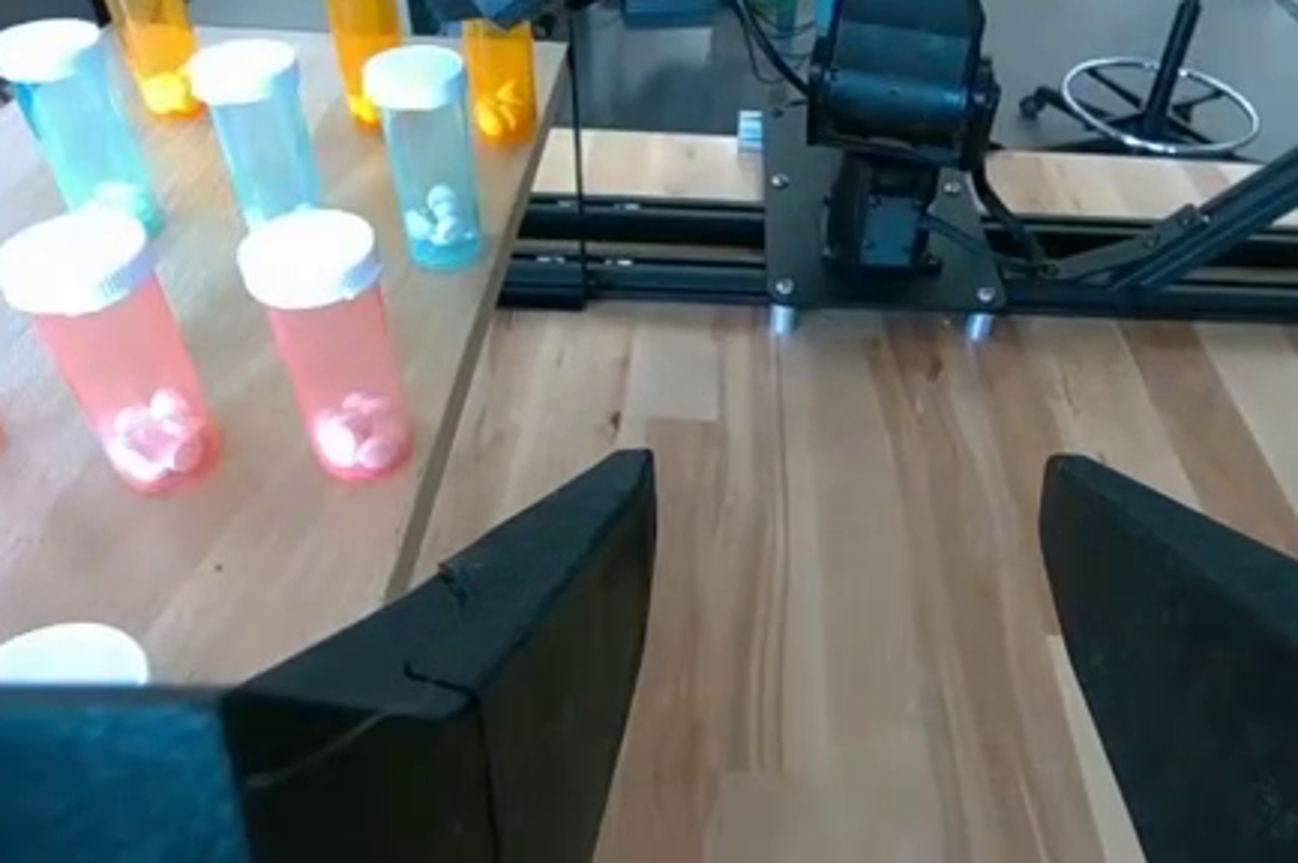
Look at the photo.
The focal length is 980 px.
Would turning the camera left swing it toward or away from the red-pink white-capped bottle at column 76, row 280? toward
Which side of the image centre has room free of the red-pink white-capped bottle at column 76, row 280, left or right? right
